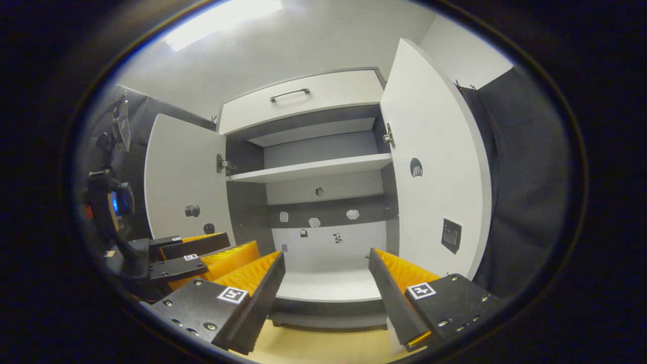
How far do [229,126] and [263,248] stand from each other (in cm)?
48.9

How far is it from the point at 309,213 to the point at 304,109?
40.9 centimetres

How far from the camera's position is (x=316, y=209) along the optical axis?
1.949ft

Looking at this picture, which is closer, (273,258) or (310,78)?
(273,258)

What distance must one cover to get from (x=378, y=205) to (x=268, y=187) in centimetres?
42.6

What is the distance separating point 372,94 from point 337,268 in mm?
697

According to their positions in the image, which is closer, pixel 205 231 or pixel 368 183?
pixel 205 231

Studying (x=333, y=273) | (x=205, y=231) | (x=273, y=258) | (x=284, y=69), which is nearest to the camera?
(x=273, y=258)

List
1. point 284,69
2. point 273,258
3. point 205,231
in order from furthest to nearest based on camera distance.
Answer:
point 284,69
point 205,231
point 273,258

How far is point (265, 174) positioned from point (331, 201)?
293 millimetres

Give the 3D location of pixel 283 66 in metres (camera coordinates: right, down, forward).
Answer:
(-0.265, -0.868, 0.742)

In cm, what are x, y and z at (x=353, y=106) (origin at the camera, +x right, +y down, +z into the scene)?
(7.1, -22.1, 35.1)

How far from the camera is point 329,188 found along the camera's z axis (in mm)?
583

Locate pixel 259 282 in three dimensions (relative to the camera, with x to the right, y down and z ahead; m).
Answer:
(-0.044, 0.074, 0.085)

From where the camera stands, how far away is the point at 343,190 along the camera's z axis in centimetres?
57.5

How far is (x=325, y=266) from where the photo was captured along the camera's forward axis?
593 mm

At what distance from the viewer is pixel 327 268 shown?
59.0cm

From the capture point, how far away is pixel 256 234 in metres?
0.509

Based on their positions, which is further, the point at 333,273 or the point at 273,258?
the point at 333,273

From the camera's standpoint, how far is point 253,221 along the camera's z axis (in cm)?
51.0

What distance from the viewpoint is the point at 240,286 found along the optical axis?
0.244 ft

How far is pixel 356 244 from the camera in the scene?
1.888 feet

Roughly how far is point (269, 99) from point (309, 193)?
39.1cm
